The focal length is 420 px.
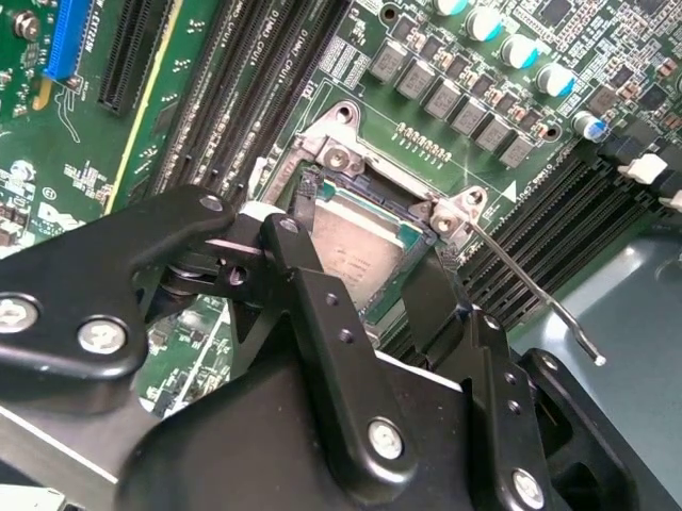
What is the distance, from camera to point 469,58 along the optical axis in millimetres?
129

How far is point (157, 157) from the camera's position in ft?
0.473

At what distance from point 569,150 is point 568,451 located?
97 millimetres

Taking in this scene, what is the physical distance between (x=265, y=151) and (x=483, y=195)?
0.261ft

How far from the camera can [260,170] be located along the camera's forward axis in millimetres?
152

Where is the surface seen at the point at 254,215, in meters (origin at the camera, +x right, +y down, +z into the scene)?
(-0.025, -0.011, 0.122)

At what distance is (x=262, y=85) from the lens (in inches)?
5.38

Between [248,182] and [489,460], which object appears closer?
[489,460]

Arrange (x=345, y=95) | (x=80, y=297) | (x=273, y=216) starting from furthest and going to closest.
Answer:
(x=345, y=95)
(x=273, y=216)
(x=80, y=297)

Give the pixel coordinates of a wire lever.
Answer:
(533,289)

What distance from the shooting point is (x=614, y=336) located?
0.513 ft

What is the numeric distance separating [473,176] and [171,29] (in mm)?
105

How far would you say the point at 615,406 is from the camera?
14.3cm

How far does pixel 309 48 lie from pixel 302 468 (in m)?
0.117

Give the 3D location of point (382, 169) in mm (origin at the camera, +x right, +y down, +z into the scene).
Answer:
(14, -28, 143)

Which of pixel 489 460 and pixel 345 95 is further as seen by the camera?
pixel 345 95

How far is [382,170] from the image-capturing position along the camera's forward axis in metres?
0.143

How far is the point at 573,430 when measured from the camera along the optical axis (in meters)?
0.098
